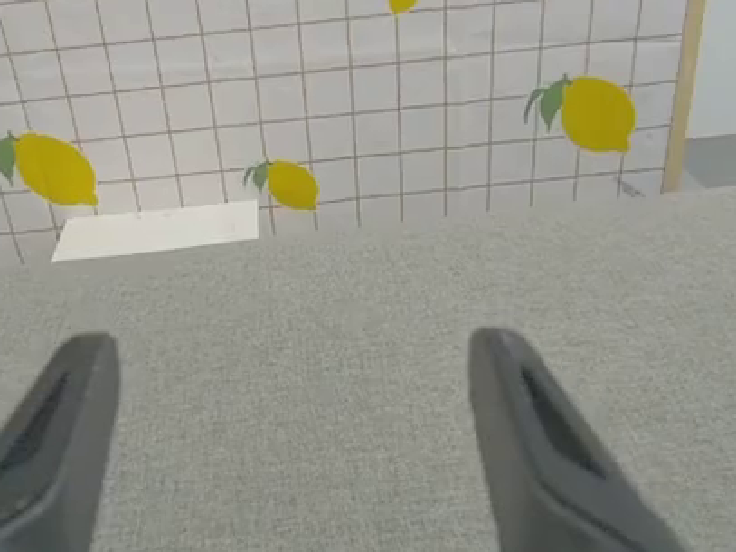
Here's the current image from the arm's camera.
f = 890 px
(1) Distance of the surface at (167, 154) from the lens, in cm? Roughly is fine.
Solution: Somewhere near 96cm.
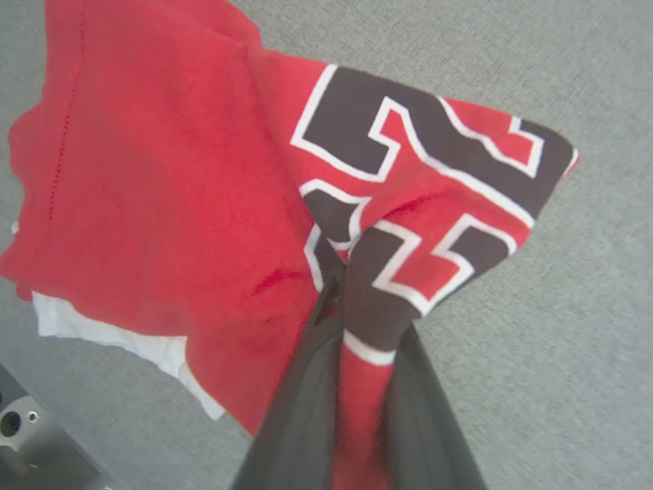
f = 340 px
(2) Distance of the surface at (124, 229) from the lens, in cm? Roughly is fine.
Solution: Somewhere near 16cm.
